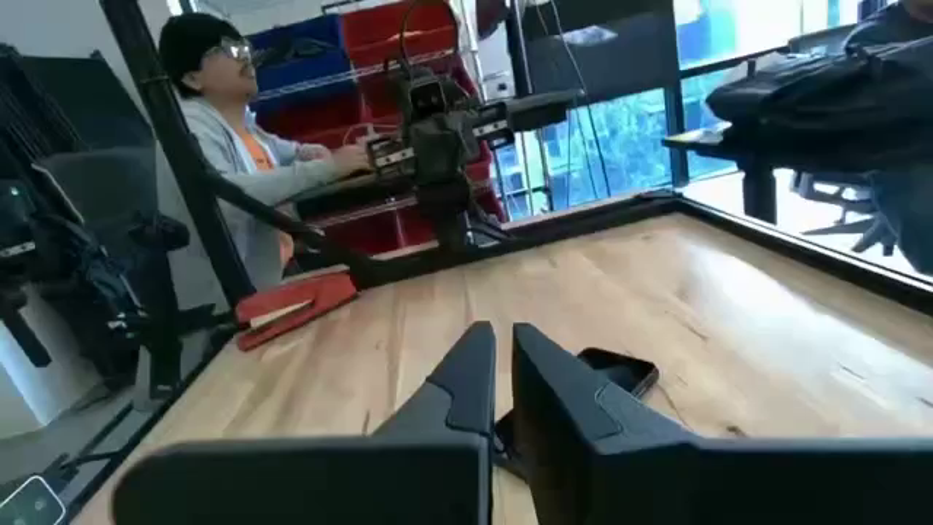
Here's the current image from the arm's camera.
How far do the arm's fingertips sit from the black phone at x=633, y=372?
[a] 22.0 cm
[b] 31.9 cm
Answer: b
